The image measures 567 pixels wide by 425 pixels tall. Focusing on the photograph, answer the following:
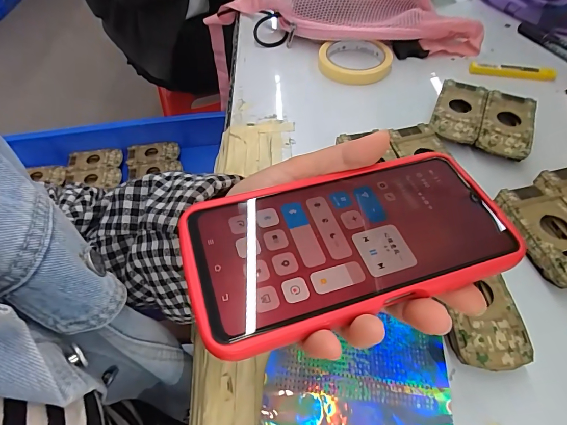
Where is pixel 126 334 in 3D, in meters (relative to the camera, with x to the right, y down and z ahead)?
(-0.094, 0.073, 0.211)

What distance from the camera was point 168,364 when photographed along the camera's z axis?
0.841 feet

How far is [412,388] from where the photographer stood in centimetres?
24.3

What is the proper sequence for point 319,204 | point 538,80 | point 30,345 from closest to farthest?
point 30,345, point 319,204, point 538,80

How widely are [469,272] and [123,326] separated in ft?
0.631

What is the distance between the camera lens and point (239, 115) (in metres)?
0.429

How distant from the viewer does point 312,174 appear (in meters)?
0.204

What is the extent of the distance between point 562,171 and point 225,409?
357 mm

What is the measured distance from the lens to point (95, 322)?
187mm

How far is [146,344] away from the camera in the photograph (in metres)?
0.229

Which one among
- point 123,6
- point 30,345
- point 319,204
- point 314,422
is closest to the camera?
point 30,345

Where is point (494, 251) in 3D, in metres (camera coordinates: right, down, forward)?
(0.106, 0.020, 0.177)

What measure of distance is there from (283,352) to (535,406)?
6.75 inches

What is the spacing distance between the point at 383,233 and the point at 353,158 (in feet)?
0.158

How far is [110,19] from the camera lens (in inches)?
31.37

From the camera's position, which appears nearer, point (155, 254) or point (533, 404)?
point (155, 254)

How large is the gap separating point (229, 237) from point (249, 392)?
0.129 m

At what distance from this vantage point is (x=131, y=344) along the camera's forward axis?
21.8cm

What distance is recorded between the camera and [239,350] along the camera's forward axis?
14.4 centimetres

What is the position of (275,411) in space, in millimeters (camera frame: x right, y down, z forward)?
(-6, 133, 235)

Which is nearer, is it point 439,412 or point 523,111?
point 439,412

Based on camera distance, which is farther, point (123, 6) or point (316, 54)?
point (123, 6)

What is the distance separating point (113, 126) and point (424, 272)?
2.181 feet
